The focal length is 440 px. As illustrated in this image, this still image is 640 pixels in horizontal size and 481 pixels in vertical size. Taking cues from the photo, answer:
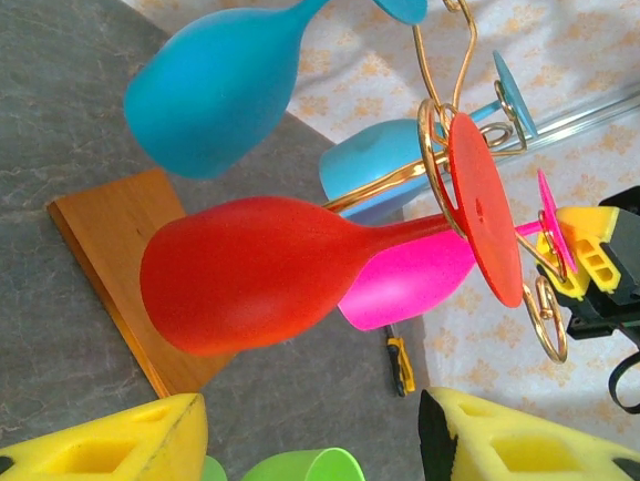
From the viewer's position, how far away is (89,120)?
1.405 ft

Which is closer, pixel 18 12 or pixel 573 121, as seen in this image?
pixel 18 12

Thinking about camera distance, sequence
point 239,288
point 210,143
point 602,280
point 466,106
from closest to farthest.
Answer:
1. point 239,288
2. point 210,143
3. point 602,280
4. point 466,106

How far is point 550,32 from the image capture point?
61.9cm

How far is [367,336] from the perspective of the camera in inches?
27.86

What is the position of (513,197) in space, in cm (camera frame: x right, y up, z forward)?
(37.0, 8.1, 84.3)

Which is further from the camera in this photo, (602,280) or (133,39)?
(133,39)

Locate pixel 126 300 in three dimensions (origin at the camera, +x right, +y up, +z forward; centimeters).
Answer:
(-17.2, -5.4, 38.1)

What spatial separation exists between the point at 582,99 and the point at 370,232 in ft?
2.479

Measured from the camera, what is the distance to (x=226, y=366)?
47.1cm

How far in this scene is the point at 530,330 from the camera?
0.769 metres

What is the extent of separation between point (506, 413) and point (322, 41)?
1.979ft

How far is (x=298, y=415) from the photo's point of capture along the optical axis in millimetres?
534

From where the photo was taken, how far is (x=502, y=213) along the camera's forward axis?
0.183m

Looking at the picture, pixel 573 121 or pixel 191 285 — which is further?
pixel 573 121

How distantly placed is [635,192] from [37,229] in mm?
500

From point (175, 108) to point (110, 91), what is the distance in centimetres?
26.6

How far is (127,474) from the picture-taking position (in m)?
0.059

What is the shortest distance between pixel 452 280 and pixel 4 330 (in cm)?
34.3

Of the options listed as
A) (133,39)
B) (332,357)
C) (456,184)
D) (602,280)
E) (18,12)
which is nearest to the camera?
(456,184)

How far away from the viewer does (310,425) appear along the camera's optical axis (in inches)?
21.51

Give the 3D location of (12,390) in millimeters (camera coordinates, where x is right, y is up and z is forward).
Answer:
(-228, -111, 312)

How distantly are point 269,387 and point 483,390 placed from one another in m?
0.466
